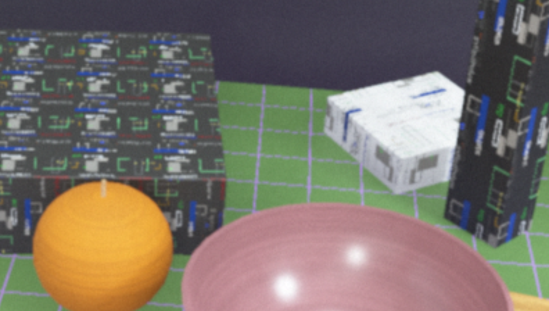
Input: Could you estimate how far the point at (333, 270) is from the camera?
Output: 80.8 cm.
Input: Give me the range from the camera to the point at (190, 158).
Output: 85.4 cm.
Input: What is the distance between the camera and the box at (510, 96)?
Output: 84.6 cm.
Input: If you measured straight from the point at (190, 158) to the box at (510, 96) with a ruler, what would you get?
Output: 20.1 cm.
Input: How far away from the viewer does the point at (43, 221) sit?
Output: 78.2 cm.
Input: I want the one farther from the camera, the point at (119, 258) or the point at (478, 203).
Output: The point at (478, 203).
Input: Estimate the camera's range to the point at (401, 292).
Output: 80.0 cm.
